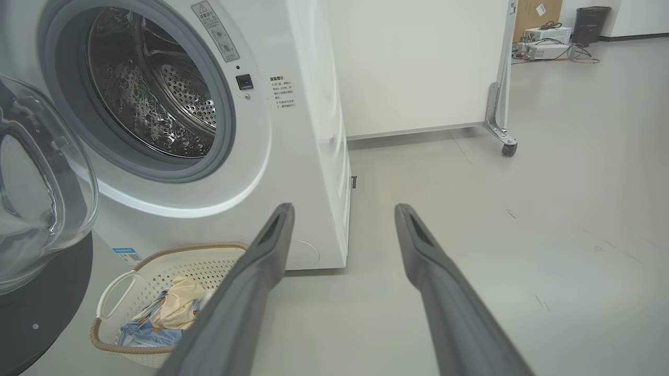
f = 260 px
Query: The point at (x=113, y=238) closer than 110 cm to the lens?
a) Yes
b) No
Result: a
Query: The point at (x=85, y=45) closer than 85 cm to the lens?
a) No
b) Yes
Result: b
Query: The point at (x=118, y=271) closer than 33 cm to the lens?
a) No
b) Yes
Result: a
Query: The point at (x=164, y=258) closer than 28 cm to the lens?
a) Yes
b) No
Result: b
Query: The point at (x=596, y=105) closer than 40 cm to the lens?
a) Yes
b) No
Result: b
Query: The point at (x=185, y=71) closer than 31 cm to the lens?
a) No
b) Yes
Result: a
